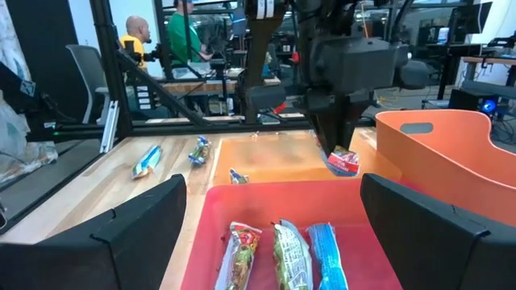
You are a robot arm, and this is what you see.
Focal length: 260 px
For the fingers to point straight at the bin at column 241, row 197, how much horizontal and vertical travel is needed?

Approximately 3 centimeters to the left and 12 centimeters down.

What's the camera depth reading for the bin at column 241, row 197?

Close to 33 centimeters.

